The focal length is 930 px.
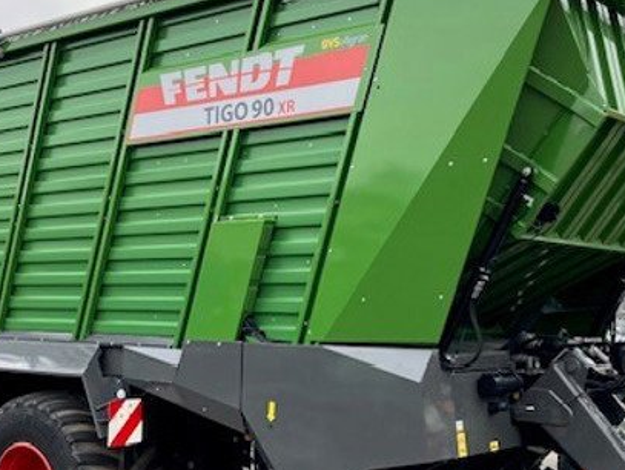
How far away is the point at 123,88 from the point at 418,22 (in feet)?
6.41

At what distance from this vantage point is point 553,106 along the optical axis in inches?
173

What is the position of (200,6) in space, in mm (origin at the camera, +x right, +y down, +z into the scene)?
(-630, -1271, 5251)

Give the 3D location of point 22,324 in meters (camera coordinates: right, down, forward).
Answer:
(-1.85, 0.57, 5.81)

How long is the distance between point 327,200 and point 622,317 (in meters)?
4.40

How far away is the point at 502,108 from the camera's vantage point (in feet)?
13.7

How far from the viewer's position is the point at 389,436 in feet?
13.6

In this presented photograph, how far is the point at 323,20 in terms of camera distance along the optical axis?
476cm

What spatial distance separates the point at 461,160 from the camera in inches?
165

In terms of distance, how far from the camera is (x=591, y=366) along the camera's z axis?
5444 millimetres

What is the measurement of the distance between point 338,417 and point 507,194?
1299 millimetres

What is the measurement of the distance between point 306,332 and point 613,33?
2127 mm

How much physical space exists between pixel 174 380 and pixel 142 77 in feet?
5.90

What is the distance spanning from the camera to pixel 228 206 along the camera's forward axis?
4.90 metres

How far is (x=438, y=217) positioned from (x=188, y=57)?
189 centimetres

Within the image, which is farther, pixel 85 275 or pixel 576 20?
pixel 85 275

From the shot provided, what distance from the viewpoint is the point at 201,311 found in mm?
4808

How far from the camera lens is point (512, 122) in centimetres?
432

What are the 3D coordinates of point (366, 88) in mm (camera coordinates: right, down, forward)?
(249, -689, 4466)

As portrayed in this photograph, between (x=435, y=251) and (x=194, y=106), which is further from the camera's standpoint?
(x=194, y=106)
